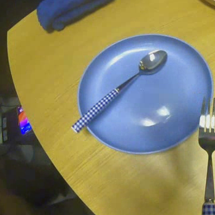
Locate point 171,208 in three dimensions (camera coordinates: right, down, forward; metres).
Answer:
(0.086, 0.178, 0.251)

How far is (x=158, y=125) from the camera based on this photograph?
284 mm

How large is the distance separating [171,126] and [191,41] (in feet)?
0.61

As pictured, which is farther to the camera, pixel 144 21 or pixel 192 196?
pixel 144 21

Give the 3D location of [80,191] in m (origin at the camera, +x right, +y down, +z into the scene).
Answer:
(-0.058, 0.152, 0.310)

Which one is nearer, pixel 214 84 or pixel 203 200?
pixel 203 200

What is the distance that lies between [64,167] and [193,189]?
0.22 metres

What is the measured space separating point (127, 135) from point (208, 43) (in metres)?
0.23

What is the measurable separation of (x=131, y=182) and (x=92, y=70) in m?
0.22

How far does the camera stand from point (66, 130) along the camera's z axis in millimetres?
345

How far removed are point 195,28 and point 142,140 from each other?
25.5 centimetres

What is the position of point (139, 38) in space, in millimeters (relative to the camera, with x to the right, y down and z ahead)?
(39, -130, 311)

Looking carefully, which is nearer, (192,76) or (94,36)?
(192,76)

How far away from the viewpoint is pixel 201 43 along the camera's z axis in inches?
12.25

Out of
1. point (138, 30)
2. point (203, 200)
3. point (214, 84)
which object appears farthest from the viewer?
point (138, 30)

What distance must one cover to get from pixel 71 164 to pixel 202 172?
0.22 metres

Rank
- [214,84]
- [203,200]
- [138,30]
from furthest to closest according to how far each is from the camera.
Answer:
[138,30] > [214,84] > [203,200]

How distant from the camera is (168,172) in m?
0.27

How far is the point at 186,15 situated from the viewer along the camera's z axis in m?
0.34

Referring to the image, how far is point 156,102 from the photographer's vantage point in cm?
29.7

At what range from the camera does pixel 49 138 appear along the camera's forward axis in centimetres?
35.5

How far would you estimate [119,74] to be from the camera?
1.079ft

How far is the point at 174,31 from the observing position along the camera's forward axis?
334 mm
